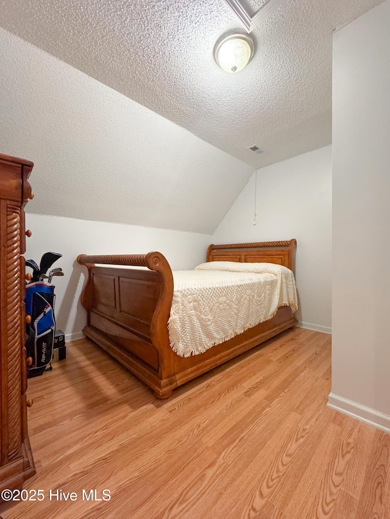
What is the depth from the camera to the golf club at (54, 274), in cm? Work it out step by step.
Opposite edges: (47, 281), (63, 272)
True span across the line of sight: about 15.5 cm
Span in pixels = sqrt((63 - 47)^2 + (281 - 272)^2) = 18 px
Focal length: about 220 px
Distance = focal length * true span / span in pixels = 220 * 15.5 / 18 = 189.4 cm
